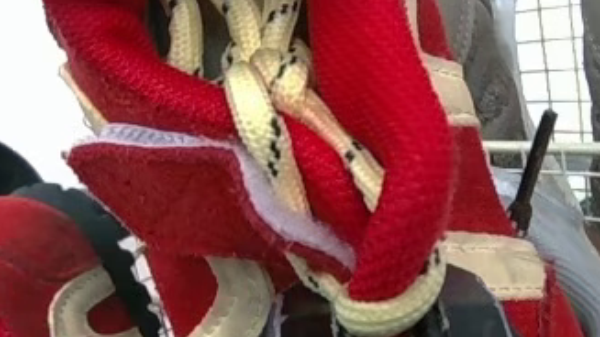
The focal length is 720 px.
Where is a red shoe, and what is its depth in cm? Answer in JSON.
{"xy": [246, 176], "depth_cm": 7.7}
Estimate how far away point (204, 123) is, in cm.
8.1
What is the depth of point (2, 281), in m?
0.190
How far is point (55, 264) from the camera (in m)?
0.201
